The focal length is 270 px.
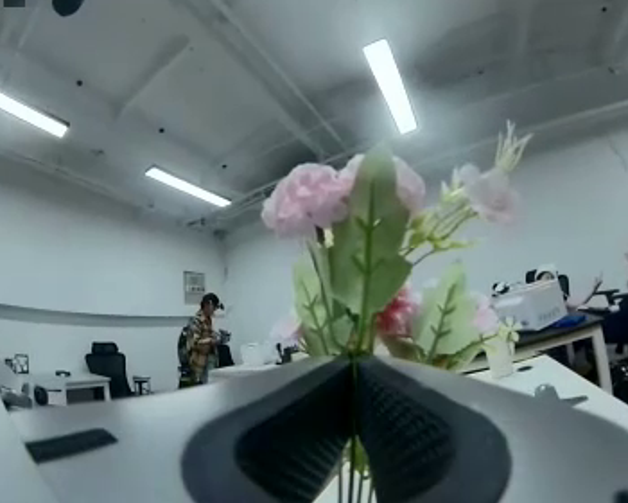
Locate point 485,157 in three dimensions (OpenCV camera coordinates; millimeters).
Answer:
(2377, -1299, 3145)

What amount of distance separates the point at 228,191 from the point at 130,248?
5.901 feet

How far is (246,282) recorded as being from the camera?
16.380ft

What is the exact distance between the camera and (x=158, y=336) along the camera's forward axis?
3.963m

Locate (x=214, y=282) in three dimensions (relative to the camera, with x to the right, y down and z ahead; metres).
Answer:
(-1.898, 0.610, 5.131)

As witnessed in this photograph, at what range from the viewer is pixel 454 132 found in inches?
132.52

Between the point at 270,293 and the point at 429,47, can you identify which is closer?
the point at 429,47

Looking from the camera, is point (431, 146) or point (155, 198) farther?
point (155, 198)

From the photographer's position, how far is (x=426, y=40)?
2317 millimetres

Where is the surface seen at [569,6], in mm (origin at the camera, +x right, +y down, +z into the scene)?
(2941, -2892, 1534)

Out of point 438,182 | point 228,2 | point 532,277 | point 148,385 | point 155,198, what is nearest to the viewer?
point 228,2

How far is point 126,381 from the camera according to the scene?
3.055m

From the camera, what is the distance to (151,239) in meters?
4.195

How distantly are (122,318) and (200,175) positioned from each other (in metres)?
2.375

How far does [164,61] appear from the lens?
85.80 inches

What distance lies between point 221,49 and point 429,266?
3.533m

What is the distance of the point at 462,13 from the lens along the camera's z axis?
77.40 inches

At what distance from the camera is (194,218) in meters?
4.732

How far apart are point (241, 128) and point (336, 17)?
1759 millimetres

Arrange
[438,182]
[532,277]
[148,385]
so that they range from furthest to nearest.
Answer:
[438,182] > [148,385] > [532,277]

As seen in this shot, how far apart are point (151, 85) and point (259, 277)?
132.86 inches

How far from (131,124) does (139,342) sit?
9.655 feet

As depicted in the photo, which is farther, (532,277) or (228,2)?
(532,277)
